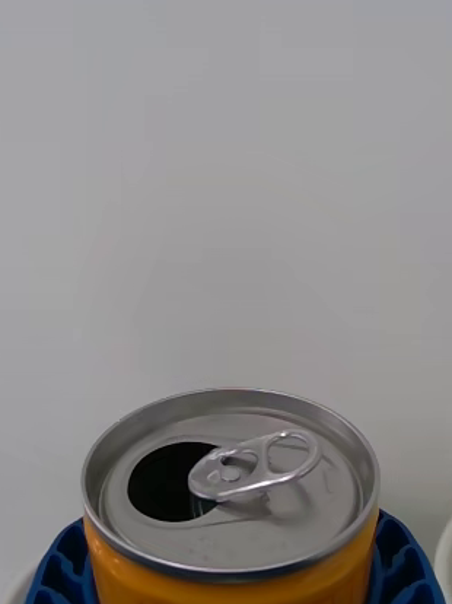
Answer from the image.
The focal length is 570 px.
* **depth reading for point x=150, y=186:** 398mm
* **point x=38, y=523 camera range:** 523mm
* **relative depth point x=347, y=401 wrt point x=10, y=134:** -80mm
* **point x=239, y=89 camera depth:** 354mm
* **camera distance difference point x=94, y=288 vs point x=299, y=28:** 107mm
